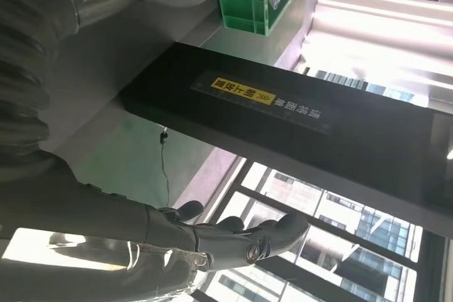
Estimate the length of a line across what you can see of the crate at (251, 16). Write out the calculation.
Physical size ≈ 11.5 cm
Opposite edges: (223, 17), (280, 17)
Size in the image = 280 - 223 = 57 px
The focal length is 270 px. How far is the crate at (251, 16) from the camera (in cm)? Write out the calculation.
Depth = focal length * physical size / size in the image = 270 * 11.5 / 57 = 54.5 cm
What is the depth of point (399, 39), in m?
2.440
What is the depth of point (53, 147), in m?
0.299
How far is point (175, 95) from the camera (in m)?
0.341
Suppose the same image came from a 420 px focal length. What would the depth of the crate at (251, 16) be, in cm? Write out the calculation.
Depth = focal length * physical size / size in the image = 420 * 11.5 / 57 = 84.7 cm
